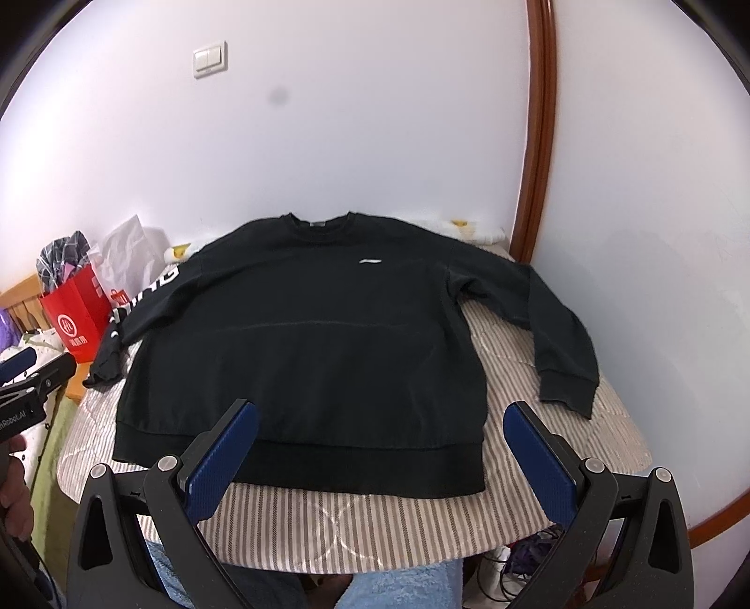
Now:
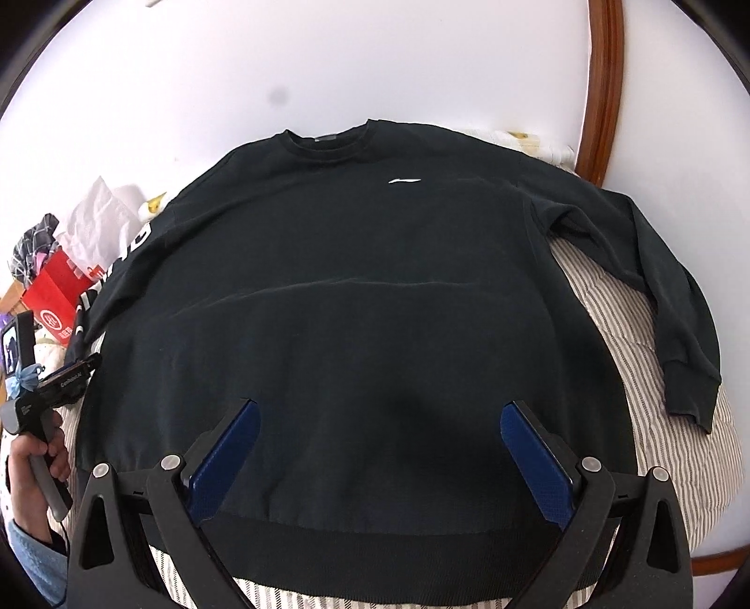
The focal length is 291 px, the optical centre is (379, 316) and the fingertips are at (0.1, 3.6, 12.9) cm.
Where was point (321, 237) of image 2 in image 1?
[311, 295]
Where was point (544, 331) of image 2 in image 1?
[442, 356]
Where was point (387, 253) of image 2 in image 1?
[352, 307]
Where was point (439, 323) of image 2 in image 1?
[378, 345]
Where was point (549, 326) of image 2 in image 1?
[445, 353]
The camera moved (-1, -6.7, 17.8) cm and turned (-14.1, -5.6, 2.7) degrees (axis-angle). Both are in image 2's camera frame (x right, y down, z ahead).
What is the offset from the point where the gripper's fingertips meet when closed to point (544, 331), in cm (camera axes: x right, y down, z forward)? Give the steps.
In image 1: (442, 356)
Lens distortion: too large to triangulate
Depth ~ 20.4 cm
Right of the camera ~ 13.0 cm
Down from the camera ~ 1.2 cm
Offset = (right, down, depth) - fingertips = (13.0, 1.2, 20.4) - (0.1, 3.6, 12.9) = (12.9, -2.4, 7.5) cm
Would the fingertips close on that exact spot? no
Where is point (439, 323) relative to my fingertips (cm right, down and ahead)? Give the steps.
In image 1: (378, 345)
Lens distortion: small
Corrected for the turn = (378, 345) rotated by (14.1, 5.6, -2.7) degrees = (406, 272)
Shift in y = 272 - 323 = -51 px
Pixels from centre = 272 - 316 = -44 px
Depth = (focal length * move down - pixels from centre * move ahead) / shift = (291 * (-6.7) - (-44) * 17.8) / (-51) = (-1949.7 - (-783.2)) / (-51) = -1166.5 / (-51) = 22.9 cm
Right of the camera = (x - centre x) * depth / focal length = (439 - 379) * 22.9 / 291 = 4.7 cm
Down from the camera = (y - centre y) * depth / focal length = (323 - 316) * 22.9 / 291 = 0.6 cm
Offset = (right, down, depth) - fingertips = (4.7, 0.6, 22.9) - (0.1, 3.6, 12.9) = (4.6, -3.0, 10.0) cm
Would the fingertips close on that exact spot? no
